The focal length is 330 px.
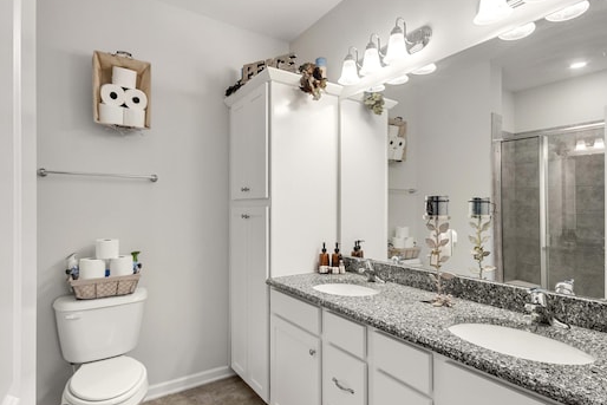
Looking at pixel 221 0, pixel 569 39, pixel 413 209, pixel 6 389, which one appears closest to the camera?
pixel 6 389

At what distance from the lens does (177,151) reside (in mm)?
2331

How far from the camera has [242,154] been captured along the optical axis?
228cm

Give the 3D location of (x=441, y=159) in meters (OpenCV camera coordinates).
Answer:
(0.70, -0.21, 1.72)

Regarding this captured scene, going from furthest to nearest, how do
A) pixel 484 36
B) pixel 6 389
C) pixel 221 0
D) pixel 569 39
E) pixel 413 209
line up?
1. pixel 221 0
2. pixel 413 209
3. pixel 484 36
4. pixel 569 39
5. pixel 6 389

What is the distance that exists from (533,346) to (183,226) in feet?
6.73

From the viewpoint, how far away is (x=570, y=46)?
1.26 meters

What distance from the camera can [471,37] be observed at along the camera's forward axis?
159 cm

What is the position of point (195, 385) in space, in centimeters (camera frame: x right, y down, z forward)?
(-77, 131, 232)

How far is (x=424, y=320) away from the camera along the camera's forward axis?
47.1 inches

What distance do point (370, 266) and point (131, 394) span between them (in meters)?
1.36

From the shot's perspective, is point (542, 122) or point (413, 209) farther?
point (413, 209)

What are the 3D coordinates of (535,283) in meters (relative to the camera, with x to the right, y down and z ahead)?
(0.91, 0.32, 1.31)

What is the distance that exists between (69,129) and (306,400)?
6.64 ft

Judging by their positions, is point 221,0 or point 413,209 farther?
point 221,0

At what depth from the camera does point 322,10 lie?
244 cm

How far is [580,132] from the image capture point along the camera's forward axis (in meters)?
1.20

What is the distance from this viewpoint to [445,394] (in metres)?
0.98

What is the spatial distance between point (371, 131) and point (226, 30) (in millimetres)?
1381

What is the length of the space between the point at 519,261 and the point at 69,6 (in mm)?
2757

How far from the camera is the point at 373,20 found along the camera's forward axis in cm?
212

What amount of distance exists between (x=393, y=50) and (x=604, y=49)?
3.08 feet
